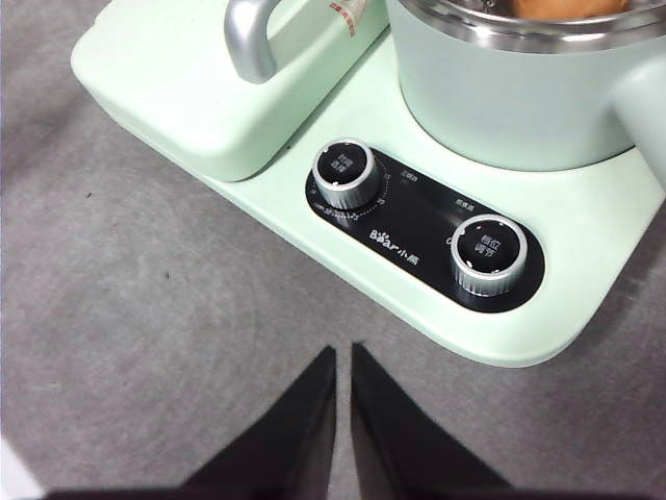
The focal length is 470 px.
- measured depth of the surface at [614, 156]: 9 inches.
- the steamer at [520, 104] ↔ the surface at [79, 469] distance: 12 inches.
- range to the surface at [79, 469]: 11 inches.
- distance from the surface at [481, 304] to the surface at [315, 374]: 5 inches.
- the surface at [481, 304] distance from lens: 9 inches.
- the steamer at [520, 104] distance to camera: 8 inches.
